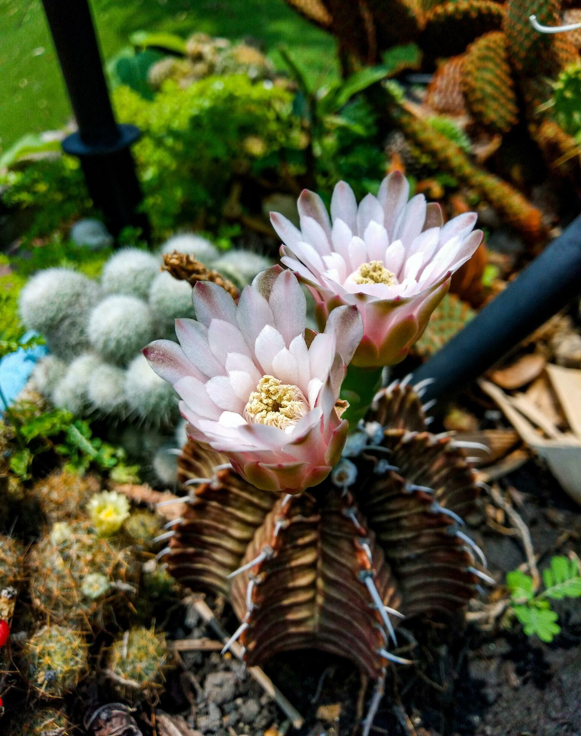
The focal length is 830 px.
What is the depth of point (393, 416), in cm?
25.4
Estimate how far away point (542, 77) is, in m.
0.322
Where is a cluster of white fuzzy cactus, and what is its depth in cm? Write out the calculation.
Pixel: (119, 338)
Edge pixels: (86, 415), (174, 236)
Size in the image = sqrt((174 - 86)^2 + (415 - 236)^2) = 199 px
True size: about 7.1 cm
Depth = focal length * true size / size in the image = 830 * 7.1 / 199 = 29.6 cm
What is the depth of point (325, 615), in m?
0.228
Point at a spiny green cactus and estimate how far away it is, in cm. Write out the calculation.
Pixel: (475, 177)
Edge pixels: (397, 114), (543, 230)
Size in the image = sqrt((543 - 397)^2 + (230 - 114)^2) = 186 px
True size: about 7.9 cm
Depth = focal length * true size / size in the image = 830 * 7.9 / 186 = 35.3 cm
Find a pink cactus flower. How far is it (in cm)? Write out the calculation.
Pixel: (262, 380)
Edge pixels: (211, 283), (315, 484)
Size in the image = sqrt((315 - 211)^2 + (484 - 283)^2) = 226 px
True size: about 4.9 cm
Depth = focal length * true size / size in the image = 830 * 4.9 / 226 = 18.0 cm
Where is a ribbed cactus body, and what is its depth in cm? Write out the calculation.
Pixel: (335, 541)
Edge pixels: (185, 583), (474, 499)
Size in the image = sqrt((474 - 185)^2 + (583 - 499)^2) = 301 px
True size: about 8.4 cm
Depth = focal length * true size / size in the image = 830 * 8.4 / 301 = 23.2 cm
